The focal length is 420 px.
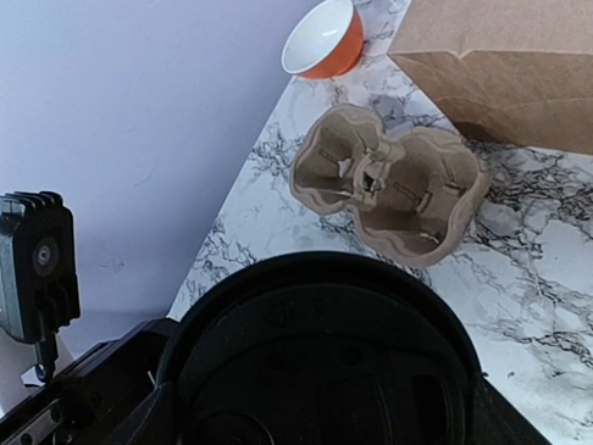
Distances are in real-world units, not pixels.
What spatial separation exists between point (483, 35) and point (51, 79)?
1.639 feet

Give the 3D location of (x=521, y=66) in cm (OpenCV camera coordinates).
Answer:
(12.3, -8.4, 19.7)

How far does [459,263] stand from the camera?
29.8cm

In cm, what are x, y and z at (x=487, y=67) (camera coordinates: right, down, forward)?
(11.0, -8.8, 21.4)

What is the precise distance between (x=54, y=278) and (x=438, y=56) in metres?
0.232

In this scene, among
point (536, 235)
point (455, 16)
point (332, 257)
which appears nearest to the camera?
point (332, 257)

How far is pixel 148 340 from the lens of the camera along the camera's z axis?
0.646 ft

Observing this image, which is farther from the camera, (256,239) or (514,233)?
(256,239)

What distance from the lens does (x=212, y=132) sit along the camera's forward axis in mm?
611

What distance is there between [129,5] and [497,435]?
59.0 cm

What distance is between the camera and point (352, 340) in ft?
0.305

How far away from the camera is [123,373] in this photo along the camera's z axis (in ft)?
0.581

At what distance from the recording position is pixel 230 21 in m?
0.567

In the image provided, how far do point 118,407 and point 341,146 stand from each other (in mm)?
325

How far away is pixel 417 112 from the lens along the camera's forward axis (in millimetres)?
383

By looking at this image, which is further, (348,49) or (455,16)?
(348,49)

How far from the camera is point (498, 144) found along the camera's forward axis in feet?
1.002

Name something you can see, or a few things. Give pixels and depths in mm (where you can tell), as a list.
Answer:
- moulded cardboard cup carrier [387,181]: 329 mm
- orange bowl [326,38]
